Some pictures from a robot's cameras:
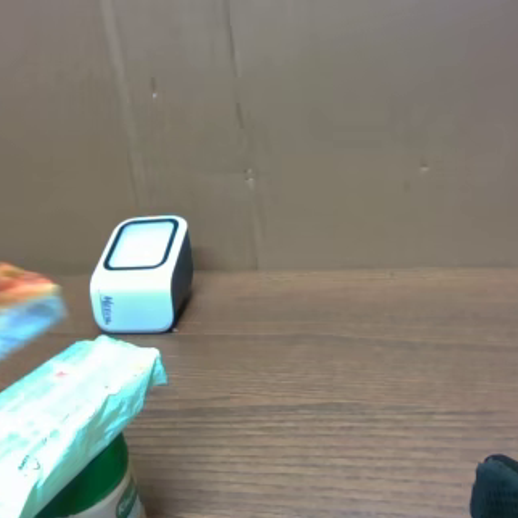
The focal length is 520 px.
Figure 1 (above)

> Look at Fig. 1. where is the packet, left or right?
left
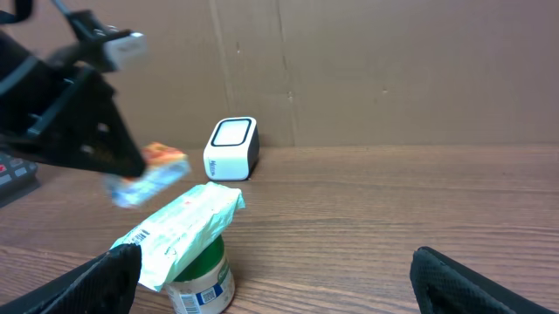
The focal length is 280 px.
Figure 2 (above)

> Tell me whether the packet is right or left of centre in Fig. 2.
left
